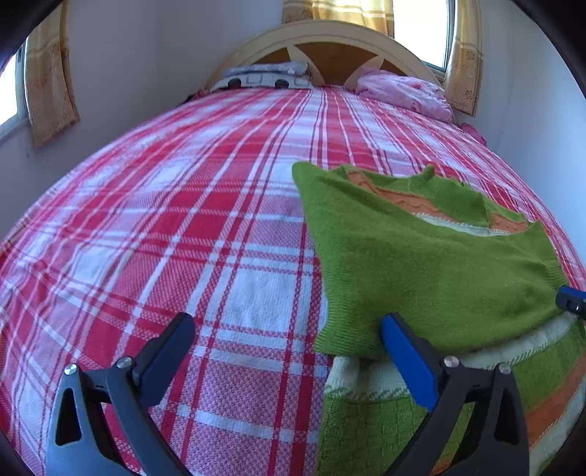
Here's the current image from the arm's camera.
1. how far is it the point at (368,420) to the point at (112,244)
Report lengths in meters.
Around 0.245 meters
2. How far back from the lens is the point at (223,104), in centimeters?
Around 64.9 centimeters
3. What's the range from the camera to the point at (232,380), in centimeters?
Around 10.3 centimeters
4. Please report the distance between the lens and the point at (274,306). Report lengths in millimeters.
Around 137 millimeters
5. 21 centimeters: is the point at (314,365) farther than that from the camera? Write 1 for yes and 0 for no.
0
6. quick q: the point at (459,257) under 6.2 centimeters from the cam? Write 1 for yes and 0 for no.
0
